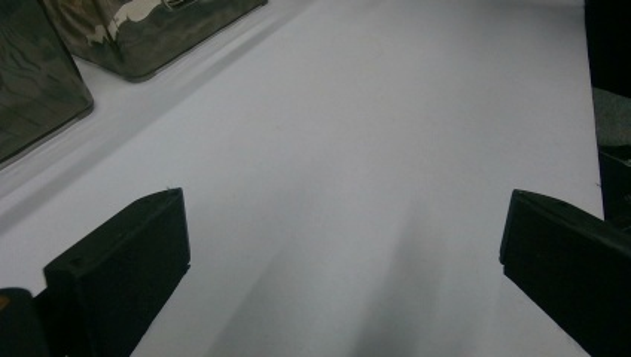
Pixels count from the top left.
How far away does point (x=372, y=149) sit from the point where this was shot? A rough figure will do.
18 centimeters.
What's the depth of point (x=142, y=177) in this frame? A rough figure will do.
15 centimeters.
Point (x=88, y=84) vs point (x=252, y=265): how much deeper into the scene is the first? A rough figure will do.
6 centimeters.
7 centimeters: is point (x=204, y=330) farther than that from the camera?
Yes.
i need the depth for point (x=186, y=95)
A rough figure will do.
19 centimeters.
